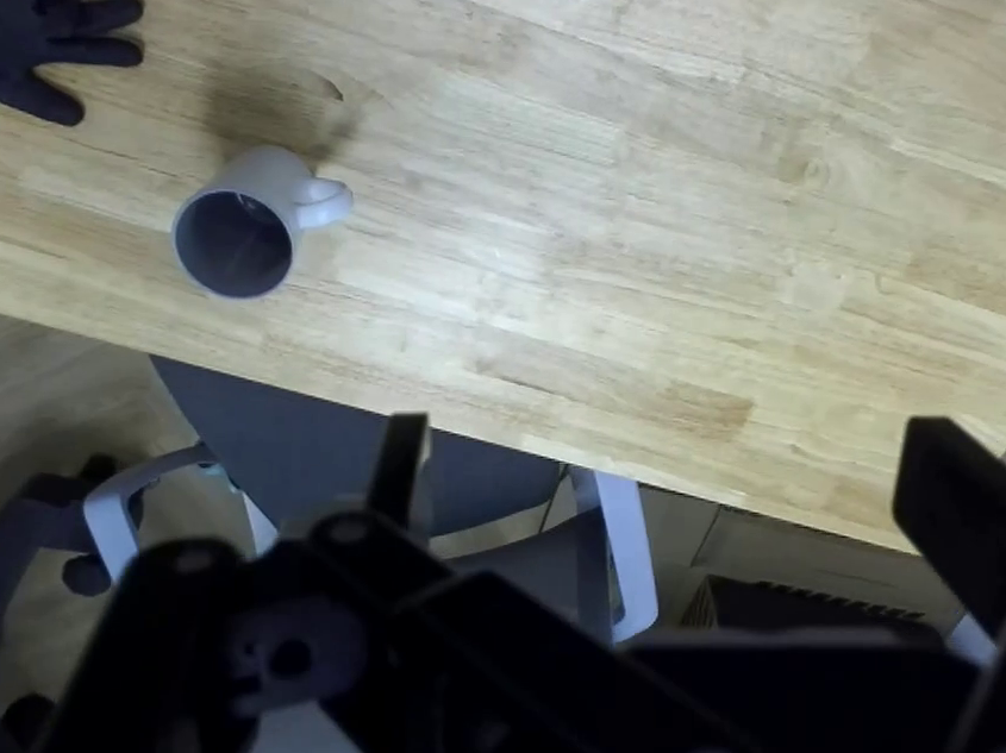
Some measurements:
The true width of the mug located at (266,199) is 0.123 metres.
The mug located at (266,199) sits 0.588 metres from the camera.
